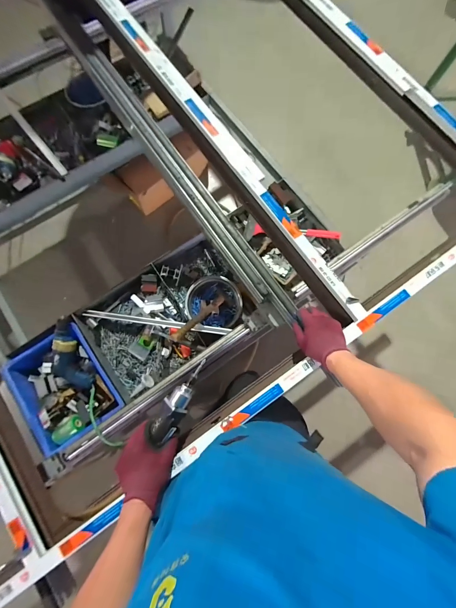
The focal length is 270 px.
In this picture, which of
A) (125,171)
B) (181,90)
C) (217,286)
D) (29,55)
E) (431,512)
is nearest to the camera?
(431,512)

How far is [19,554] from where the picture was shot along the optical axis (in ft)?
1.722

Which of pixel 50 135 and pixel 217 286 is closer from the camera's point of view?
pixel 217 286

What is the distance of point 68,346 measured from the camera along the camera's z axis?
0.889m

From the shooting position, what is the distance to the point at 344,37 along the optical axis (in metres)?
0.858

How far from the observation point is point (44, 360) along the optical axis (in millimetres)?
944

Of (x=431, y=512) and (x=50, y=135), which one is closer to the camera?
(x=431, y=512)

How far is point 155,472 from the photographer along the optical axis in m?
0.520

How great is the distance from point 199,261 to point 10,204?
2.744 ft

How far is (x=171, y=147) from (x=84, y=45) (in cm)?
56.8

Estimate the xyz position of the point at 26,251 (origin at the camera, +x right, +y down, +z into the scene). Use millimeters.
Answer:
(-1257, -328, 1702)

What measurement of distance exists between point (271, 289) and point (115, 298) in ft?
2.072

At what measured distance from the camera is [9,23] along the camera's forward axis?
3.486 feet

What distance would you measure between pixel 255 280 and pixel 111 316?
0.575m

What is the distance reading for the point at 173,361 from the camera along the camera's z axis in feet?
3.282

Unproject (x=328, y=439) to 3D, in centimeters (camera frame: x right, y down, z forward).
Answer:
(48.5, 65.6, 131.6)

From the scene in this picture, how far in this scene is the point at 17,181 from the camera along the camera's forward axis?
3.528 ft

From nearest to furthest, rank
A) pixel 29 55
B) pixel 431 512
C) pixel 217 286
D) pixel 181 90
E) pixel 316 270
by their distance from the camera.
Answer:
pixel 431 512 < pixel 316 270 < pixel 181 90 < pixel 217 286 < pixel 29 55

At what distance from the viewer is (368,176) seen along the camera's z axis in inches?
50.61

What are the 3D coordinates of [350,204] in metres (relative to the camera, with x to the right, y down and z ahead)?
(0.609, -0.493, 1.355)

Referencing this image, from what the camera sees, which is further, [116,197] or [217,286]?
[116,197]

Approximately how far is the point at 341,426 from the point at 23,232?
2.067m

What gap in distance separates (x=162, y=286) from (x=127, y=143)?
2.192 ft
